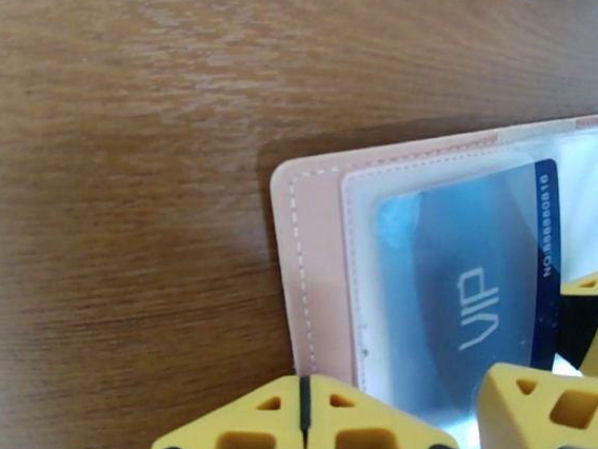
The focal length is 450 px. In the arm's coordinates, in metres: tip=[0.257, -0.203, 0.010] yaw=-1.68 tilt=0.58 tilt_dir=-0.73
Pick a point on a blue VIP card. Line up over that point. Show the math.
Blue VIP card: pixel (467, 249)
Where the gripper would land: (318, 380)
Offset right in the image: about 0.033 m
Offset up in the image: about 0.030 m
Image right, in the arm's axes = (cos(yaw), sin(yaw)) = (cos(-1.68), sin(-1.68)) = (-0.109, -0.994)
Image up, in the arm's axes = (-sin(yaw), cos(yaw)) = (0.994, -0.109)
Move = offset right * image right + offset up * image up = 0.033 * (-0.109, -0.994) + 0.030 * (0.994, -0.109) = (0.026, -0.036) m
Goal = tip + move = (0.257, -0.203) + (0.026, -0.036) = (0.283, -0.239) m
Distance to move = sqrt(0.026^2 + (-0.036)^2) = 0.044 m
Lined up before moving (within 0.02 m)? 0.044 >= 0.02, so no
